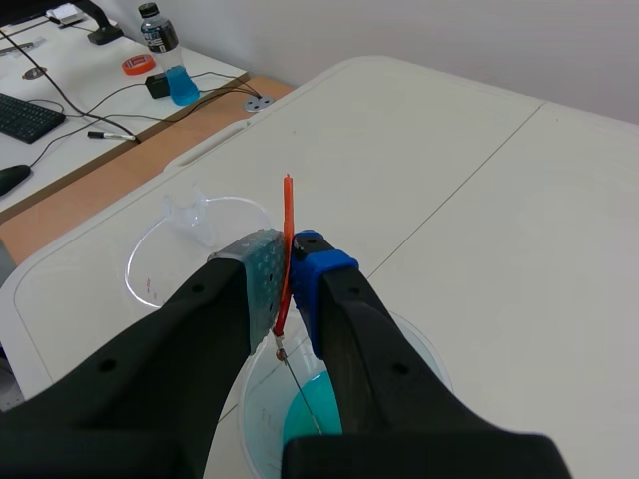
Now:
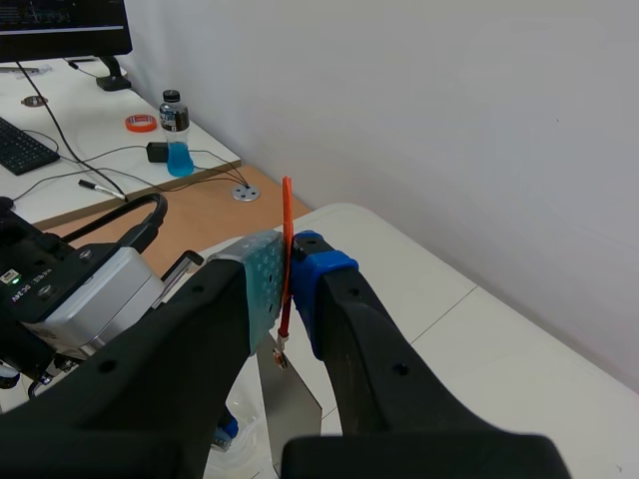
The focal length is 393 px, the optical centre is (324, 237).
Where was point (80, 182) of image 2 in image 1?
[88, 133]
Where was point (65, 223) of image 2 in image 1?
[83, 175]
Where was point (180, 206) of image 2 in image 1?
[191, 132]
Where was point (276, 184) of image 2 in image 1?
[289, 86]
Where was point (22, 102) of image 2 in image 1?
[23, 77]
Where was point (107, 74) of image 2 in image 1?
[96, 27]
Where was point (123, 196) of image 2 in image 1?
[133, 136]
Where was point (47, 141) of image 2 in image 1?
[51, 105]
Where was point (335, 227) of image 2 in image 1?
[349, 81]
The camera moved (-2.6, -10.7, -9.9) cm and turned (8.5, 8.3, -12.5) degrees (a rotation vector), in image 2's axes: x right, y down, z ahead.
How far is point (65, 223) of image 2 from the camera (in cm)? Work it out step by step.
In image 1: (83, 175)
Lens distortion: small
With the camera's turn undone = (83, 175) rotated by (-8.5, -8.3, 12.5) degrees = (19, 169)
Shift in y = 169 - 223 = -54 px
Pixels from centre = 169 - 237 = -68 px
Depth = (focal length * move down - pixels from centre * move ahead) / shift = (393 * (-10.7) - (-68) * (-9.9)) / (-54) = (-4205.1 - 673.2) / (-54) = -4878.3 / (-54) = 90.3 cm
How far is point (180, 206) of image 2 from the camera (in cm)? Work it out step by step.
In image 1: (191, 132)
Lens distortion: small
With the camera's turn undone = (191, 132) rotated by (-8.5, -8.3, 12.5) degrees = (151, 155)
Shift in y = 155 - 206 = -51 px
Pixels from centre = 155 - 237 = -82 px
Depth = (focal length * move down - pixels from centre * move ahead) / shift = (393 * (-10.7) - (-82) * (-9.9)) / (-51) = (-4205.1 - 811.8) / (-51) = -5016.9 / (-51) = 98.4 cm
